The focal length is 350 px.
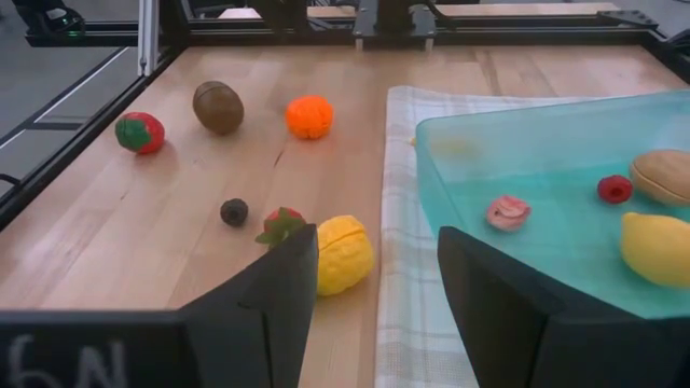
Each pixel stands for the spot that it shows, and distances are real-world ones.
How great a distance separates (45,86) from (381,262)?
2.860 m

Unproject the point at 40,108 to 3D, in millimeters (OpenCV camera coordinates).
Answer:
(-1765, -476, 2004)

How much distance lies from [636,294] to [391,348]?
17.6 centimetres

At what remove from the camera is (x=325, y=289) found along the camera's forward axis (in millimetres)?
234

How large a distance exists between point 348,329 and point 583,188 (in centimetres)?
24.5

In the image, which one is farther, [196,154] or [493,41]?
[493,41]

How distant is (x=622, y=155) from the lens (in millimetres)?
322

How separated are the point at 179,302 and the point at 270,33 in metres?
0.455

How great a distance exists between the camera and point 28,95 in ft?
7.097

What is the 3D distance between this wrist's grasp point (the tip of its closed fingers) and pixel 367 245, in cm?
13.4

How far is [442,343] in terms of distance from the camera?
217 millimetres

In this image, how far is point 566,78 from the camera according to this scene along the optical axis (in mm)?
451

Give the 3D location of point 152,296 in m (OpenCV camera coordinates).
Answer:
(-0.140, 0.078, 0.253)

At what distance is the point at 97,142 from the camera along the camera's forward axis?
0.401 metres

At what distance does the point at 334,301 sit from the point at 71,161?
342mm

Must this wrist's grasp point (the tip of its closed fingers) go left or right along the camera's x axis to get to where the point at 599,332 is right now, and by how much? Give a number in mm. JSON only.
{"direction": "right", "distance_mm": 26}

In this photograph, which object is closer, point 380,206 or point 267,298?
point 267,298

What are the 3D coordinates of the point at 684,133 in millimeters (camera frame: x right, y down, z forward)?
(299, -50, 303)

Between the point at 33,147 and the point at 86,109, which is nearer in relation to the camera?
the point at 33,147

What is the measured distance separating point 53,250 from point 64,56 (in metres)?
3.098

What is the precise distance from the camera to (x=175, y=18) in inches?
21.76

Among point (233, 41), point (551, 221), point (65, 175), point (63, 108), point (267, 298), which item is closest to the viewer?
point (267, 298)

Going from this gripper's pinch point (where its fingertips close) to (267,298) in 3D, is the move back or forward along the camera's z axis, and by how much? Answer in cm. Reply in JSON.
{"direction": "back", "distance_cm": 4.6}

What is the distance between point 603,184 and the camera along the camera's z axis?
290 mm

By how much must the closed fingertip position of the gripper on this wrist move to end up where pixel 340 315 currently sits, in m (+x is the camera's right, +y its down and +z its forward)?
(-0.013, 0.067, 0.128)

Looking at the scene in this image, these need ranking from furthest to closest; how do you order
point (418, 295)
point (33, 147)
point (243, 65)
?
1. point (33, 147)
2. point (243, 65)
3. point (418, 295)

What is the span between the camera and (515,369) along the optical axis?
0.068 m
